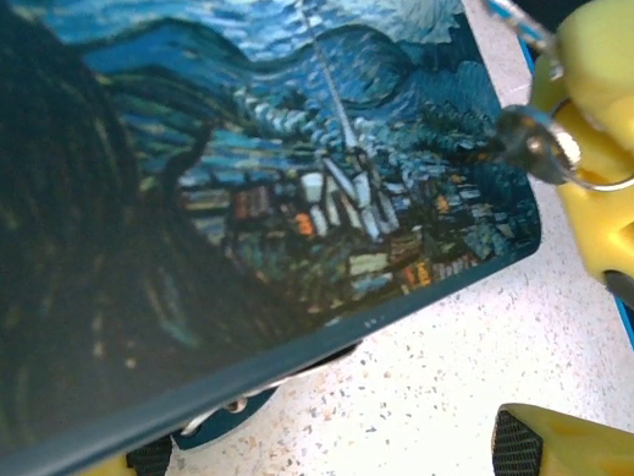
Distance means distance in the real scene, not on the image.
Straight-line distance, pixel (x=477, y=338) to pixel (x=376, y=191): 7.4 inches.
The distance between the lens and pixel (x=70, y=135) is 1.5 inches.
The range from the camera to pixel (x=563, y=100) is 2.5 inches.
